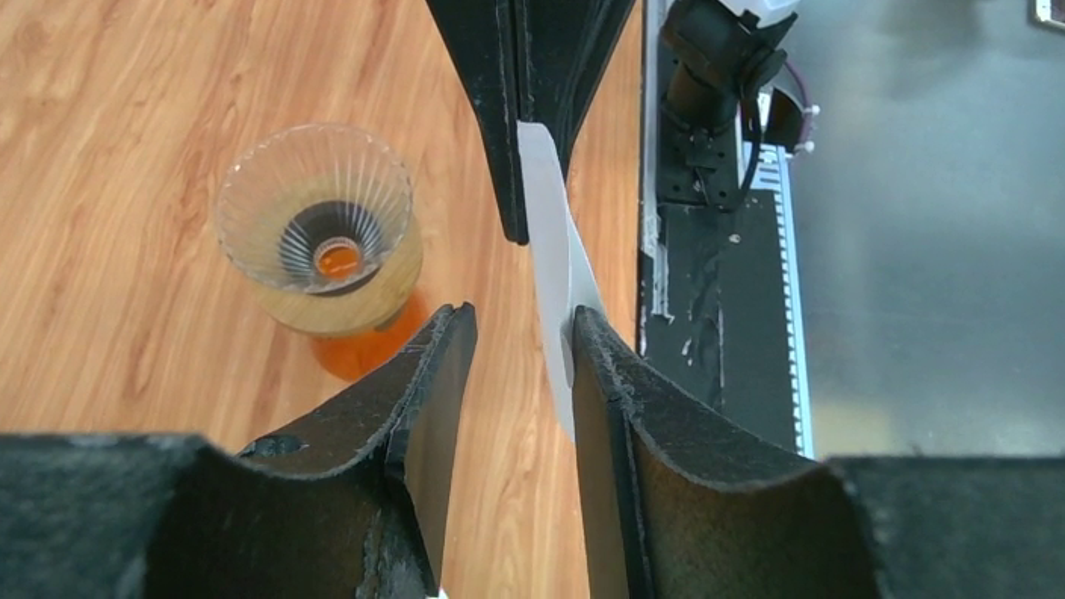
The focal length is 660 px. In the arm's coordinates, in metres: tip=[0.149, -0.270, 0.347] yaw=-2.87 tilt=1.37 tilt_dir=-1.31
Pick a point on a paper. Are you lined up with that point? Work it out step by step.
Paper: at (560, 262)
Spot straight below the gripper: (501, 495)
Offset right in the picture ≈ 0.011 m
Offset up in the picture ≈ 0.013 m
Picture right, in the arm's axes = (cos(yaw), sin(yaw)) = (cos(-2.87), sin(-2.87)) = (-0.963, -0.268)
Picture up, in the arm's axes = (-sin(yaw), cos(yaw)) = (0.268, -0.963)
Move = offset right × picture right + offset up × picture up = 0.011 × (-0.963, -0.268) + 0.013 × (0.268, -0.963) = (-0.007, -0.015) m
New position = tip + move = (0.149, -0.270) + (-0.007, -0.015) = (0.142, -0.285) m
Length of the move = √((-0.007)² + (-0.015)²) = 0.017 m
Lined up (within 0.02 m)? 0.017 < 0.02, so yes
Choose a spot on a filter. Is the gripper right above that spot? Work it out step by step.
Filter: at (315, 224)
Spot straight below the gripper: (501, 495)
Offset right in the picture ≈ -0.111 m
Offset up in the picture ≈ 0.128 m
Picture right, in the arm's axes = (cos(yaw), sin(yaw)) = (cos(-2.87), sin(-2.87)) = (-0.963, -0.268)
Picture up, in the arm's axes = (-sin(yaw), cos(yaw)) = (0.268, -0.963)
Move = offset right × picture right + offset up × picture up = -0.111 × (-0.963, -0.268) + 0.128 × (0.268, -0.963) = (0.141, -0.094) m
New position = tip + move = (0.149, -0.270) + (0.141, -0.094) = (0.290, -0.364) m
Length of the move = √(0.141² + (-0.094)²) = 0.169 m
Lined up (within 0.02 m)? 0.169 ≥ 0.02, so no
